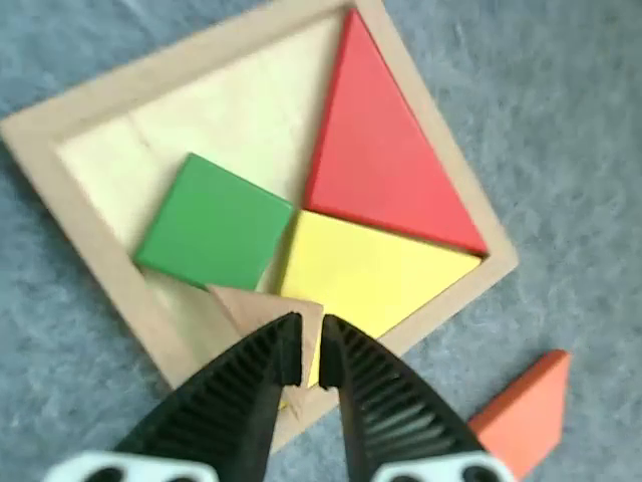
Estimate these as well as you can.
How far is the spot at column 420, row 220 from where the picture was taken? Reply in plain English.
Around 0.160 metres.
How far from the camera would you say the spot at column 307, row 127 is? Reply in plain English.
About 0.155 metres.
Say how far the spot at column 165, row 80 is from the spot at column 304, row 453. Reply in plain English.
Around 0.129 metres, point to point.
